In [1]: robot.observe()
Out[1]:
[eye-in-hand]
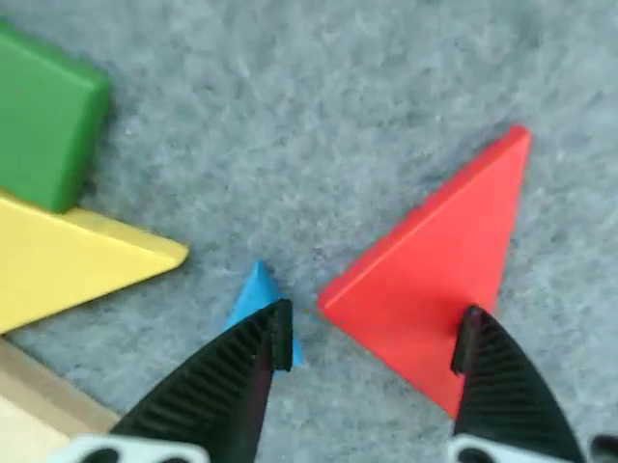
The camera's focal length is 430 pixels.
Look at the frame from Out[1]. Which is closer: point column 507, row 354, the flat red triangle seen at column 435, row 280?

Between point column 507, row 354 and the flat red triangle seen at column 435, row 280, the one closer to the camera is point column 507, row 354.

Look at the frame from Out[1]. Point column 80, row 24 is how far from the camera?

The camera depth at point column 80, row 24 is 0.101 m.

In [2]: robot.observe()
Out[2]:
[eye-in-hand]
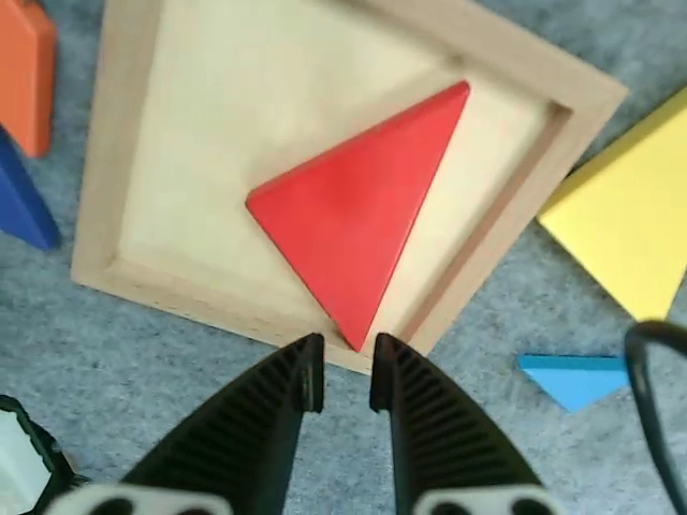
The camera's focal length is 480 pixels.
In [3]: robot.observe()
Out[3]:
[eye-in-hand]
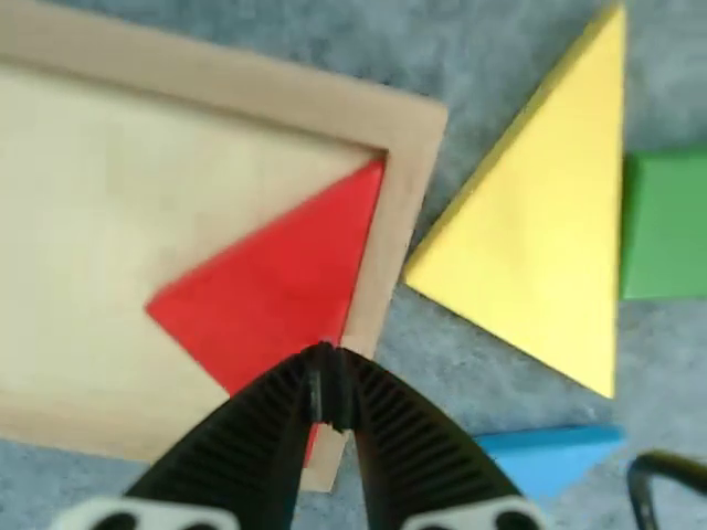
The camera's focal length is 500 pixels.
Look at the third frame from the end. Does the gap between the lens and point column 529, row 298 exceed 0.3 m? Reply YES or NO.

NO

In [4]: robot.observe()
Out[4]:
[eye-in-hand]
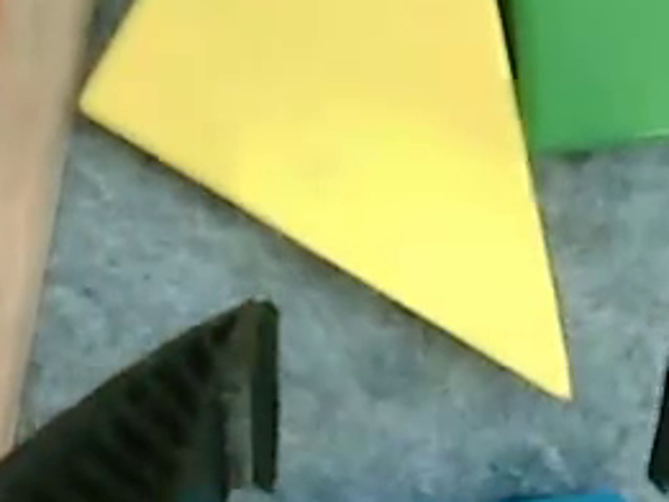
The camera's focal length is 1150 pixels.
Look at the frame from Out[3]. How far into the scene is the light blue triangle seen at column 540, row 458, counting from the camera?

The depth of the light blue triangle seen at column 540, row 458 is 0.148 m.

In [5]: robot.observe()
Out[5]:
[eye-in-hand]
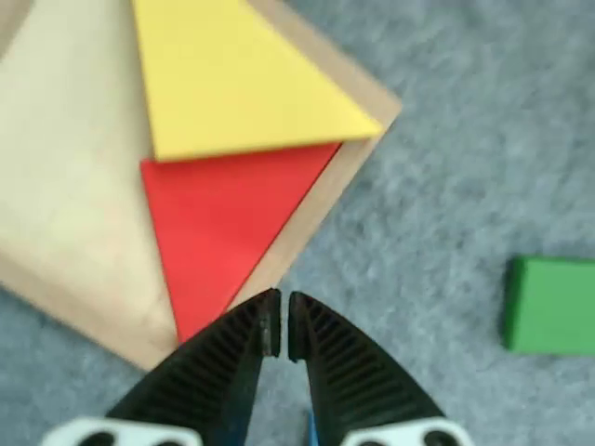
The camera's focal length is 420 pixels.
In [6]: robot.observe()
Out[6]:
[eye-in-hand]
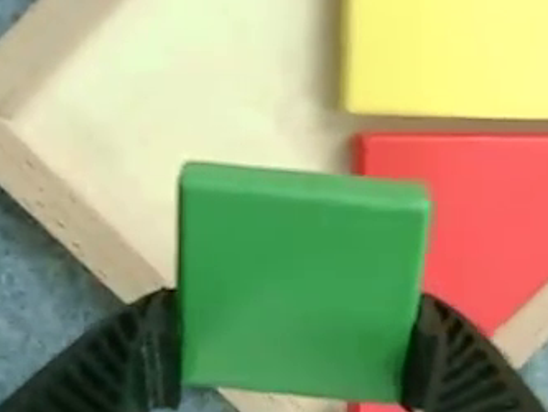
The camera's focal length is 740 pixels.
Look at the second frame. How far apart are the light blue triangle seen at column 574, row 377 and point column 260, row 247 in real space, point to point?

The actual distance between the light blue triangle seen at column 574, row 377 and point column 260, row 247 is close to 0.123 m.

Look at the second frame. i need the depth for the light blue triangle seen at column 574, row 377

The camera depth at the light blue triangle seen at column 574, row 377 is 0.179 m.

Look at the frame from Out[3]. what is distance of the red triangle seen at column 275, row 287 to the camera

In camera coordinates, the red triangle seen at column 275, row 287 has a depth of 0.120 m.

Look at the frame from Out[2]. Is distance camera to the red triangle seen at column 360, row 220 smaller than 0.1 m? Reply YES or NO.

NO

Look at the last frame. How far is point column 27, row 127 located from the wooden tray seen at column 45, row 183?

Measured in 3D, the distance from point column 27, row 127 to the wooden tray seen at column 45, row 183 is 0.013 m.

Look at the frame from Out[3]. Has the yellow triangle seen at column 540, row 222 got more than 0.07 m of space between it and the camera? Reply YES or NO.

YES

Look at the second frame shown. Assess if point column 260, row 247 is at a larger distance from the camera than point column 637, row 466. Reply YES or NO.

NO

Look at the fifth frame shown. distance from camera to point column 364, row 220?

Point column 364, row 220 appears at a camera distance of 0.151 m.

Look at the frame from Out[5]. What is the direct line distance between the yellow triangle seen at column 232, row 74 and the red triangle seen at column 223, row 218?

A straight line from the yellow triangle seen at column 232, row 74 to the red triangle seen at column 223, row 218 would be 0.045 m long.

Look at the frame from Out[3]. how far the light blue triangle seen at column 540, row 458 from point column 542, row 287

The estimated distance from point column 542, row 287 to the light blue triangle seen at column 540, row 458 is 0.061 m.

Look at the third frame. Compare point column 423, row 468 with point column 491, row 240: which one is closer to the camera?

From the camera's viewpoint, the closer of point column 423, row 468 and point column 491, row 240 is point column 423, row 468.

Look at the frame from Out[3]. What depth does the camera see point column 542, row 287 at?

The distance from the camera to point column 542, row 287 is 0.118 m.

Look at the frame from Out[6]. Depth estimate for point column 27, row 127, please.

The distance between the lens and point column 27, row 127 is 0.148 m.

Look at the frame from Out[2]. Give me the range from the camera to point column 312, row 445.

The distance between the lens and point column 312, row 445 is 0.218 m.

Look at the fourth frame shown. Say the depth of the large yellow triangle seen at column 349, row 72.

The depth of the large yellow triangle seen at column 349, row 72 is 0.129 m.

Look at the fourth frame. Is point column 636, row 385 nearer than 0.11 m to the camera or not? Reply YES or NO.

NO

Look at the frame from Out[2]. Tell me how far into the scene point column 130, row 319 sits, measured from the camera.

Point column 130, row 319 has a depth from the camera of 0.177 m.

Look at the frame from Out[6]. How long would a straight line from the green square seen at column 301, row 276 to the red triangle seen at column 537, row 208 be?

The segment joining the green square seen at column 301, row 276 and the red triangle seen at column 537, row 208 has a length of 0.066 m.

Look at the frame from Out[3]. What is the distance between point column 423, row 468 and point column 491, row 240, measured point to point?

The segment joining point column 423, row 468 and point column 491, row 240 has a length of 0.051 m.

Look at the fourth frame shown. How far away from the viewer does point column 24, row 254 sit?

The estimated depth of point column 24, row 254 from the camera is 0.138 m.

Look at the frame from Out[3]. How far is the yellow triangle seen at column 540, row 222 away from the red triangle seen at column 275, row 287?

Taking depth into account, the yellow triangle seen at column 540, row 222 and the red triangle seen at column 275, row 287 are 0.063 m apart.

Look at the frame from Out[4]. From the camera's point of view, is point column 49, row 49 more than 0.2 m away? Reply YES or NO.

NO

